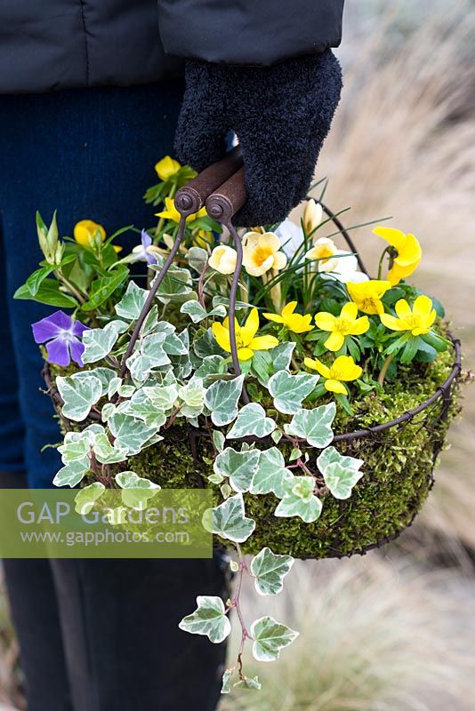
The black glove at pixel (261,126) — how wide is it in reality in cm? -> 11.0 centimetres
The variegated ivy at pixel (236,463) — how wide is it in reality in cm? -> 17.4 centimetres
Measure the straight-line distance from the variegated ivy at pixel (236,463) to the black glove at pixel (261,126). Use cm. -> 22.3 centimetres
